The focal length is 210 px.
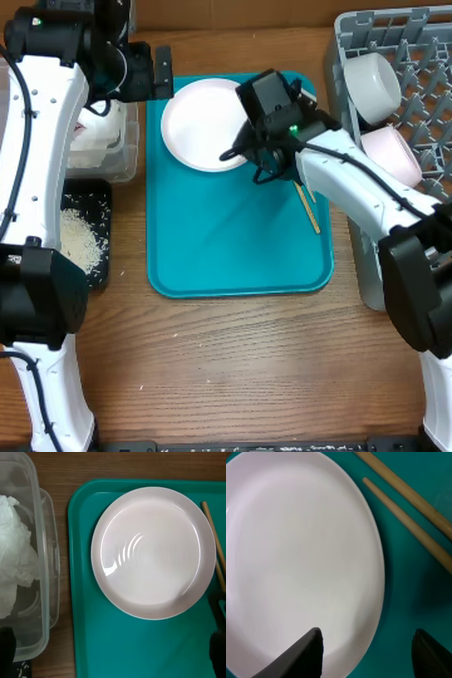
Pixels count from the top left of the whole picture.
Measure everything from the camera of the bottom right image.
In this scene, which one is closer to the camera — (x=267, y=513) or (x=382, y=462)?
(x=382, y=462)

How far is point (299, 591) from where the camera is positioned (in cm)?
17.8

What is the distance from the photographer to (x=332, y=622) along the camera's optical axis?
0.163 m

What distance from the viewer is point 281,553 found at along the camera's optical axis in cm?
18.5

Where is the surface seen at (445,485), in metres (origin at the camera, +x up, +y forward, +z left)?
(0.049, 0.123, -0.066)

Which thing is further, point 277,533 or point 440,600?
point 277,533

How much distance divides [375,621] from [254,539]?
0.131 metres

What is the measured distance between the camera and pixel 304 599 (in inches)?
6.90

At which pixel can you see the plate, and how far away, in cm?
(283,557), 18.4 cm

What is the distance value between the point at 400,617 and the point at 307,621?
0.074 metres

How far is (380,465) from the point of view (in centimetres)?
14.1

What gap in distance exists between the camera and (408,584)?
13.8cm

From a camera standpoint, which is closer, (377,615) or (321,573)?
(377,615)

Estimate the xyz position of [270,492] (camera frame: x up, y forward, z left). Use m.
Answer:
(0.060, 0.184, 0.056)

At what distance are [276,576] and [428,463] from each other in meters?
0.146

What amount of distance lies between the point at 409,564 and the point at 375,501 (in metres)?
0.050

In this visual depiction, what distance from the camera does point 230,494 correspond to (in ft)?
0.648

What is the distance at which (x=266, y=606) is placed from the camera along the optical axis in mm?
196
